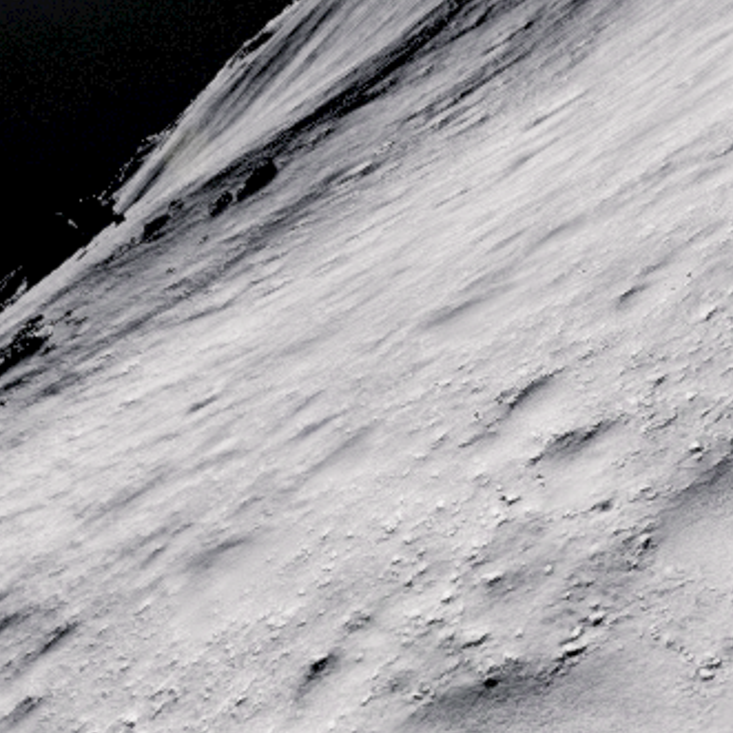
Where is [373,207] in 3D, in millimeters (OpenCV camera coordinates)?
(121, -5064, 22076)

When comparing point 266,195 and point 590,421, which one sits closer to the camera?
point 590,421

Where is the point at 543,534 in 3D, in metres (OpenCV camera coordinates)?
(1.04, 0.99, 4.86)

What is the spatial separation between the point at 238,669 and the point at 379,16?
64.0 metres

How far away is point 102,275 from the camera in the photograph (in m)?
38.3

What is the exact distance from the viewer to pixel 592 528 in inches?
184

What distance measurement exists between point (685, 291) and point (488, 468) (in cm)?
224

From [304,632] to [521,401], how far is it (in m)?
2.57

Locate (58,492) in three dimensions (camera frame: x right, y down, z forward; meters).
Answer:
(-6.21, 2.51, 13.86)

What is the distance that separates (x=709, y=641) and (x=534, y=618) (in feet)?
3.01

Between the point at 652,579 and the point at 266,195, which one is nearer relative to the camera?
the point at 652,579

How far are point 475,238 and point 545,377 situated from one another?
6077 millimetres

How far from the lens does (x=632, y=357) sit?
235 inches

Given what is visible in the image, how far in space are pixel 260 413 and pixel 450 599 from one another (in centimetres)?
651

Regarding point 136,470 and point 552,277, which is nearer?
point 552,277

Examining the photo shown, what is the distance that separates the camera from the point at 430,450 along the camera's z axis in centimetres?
666

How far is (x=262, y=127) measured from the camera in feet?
168

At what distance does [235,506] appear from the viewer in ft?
27.3

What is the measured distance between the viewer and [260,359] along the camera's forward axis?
1390 cm

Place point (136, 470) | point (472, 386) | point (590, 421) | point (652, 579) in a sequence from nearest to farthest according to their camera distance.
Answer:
point (652, 579) → point (590, 421) → point (472, 386) → point (136, 470)

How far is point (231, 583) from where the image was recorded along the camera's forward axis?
680 cm

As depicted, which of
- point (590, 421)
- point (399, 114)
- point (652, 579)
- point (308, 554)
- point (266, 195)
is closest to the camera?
point (652, 579)

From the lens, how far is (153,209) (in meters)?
46.8
